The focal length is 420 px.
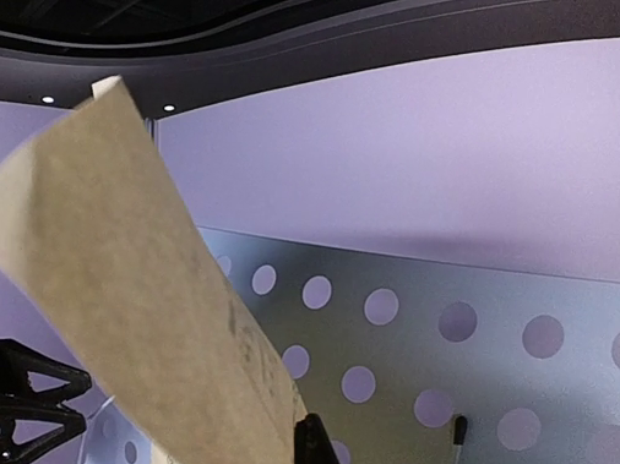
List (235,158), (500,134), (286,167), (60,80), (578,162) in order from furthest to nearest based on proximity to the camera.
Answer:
(60,80) > (235,158) > (286,167) > (500,134) > (578,162)

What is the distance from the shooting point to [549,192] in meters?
0.423

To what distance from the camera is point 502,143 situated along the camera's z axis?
466 millimetres

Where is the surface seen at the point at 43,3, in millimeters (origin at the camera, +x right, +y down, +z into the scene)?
(-1813, -1550, 2120)

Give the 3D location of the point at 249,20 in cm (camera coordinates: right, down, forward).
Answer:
(-39.7, -141.8, 251.8)

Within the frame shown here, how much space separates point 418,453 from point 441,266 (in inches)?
3.68

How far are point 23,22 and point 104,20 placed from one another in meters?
0.614

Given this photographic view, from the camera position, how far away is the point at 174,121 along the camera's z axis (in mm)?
831

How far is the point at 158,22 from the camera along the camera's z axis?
2766 millimetres

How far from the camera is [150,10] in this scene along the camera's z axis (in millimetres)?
2643

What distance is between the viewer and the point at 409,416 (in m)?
0.186

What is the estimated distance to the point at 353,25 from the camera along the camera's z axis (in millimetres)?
2497

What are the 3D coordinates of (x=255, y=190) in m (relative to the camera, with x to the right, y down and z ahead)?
(-0.092, -0.070, 0.697)

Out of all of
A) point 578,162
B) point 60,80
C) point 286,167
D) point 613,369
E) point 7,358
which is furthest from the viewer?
point 60,80

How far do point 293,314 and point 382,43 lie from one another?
262.7 centimetres

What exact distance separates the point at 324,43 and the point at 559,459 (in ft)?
9.538

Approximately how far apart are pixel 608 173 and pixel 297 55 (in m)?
2.753

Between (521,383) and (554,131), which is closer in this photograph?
(521,383)

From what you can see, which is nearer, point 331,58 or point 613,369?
point 613,369

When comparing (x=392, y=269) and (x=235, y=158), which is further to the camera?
(x=235, y=158)

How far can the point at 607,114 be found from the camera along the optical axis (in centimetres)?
38.7

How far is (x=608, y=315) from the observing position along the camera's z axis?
148 mm

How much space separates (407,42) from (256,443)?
2715 millimetres
